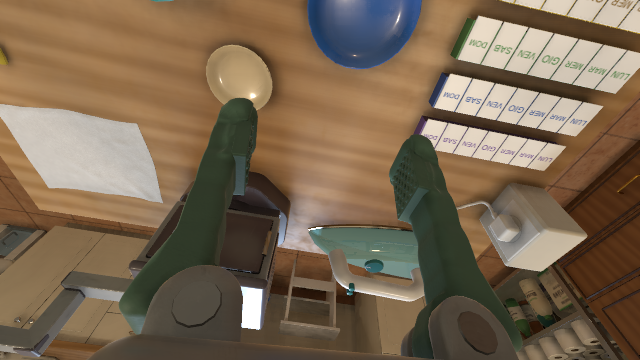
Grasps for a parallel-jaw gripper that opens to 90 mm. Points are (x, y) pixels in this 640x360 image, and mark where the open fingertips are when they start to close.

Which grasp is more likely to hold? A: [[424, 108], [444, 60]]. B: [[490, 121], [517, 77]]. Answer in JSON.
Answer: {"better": "B", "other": "off_balance"}

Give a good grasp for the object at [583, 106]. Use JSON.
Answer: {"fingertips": [[496, 122], [527, 78]]}

